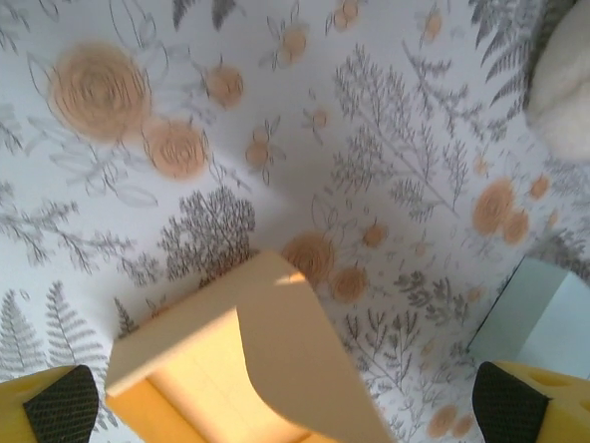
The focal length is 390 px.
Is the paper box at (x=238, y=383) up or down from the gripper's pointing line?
The gripper should go down.

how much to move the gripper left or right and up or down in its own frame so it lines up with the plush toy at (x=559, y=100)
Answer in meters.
Move 0.176 metres right and 0.045 metres up.

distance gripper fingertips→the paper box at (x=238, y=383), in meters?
The paper box at (x=238, y=383) is 0.166 metres away.

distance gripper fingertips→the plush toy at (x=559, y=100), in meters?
The plush toy at (x=559, y=100) is 0.262 metres away.

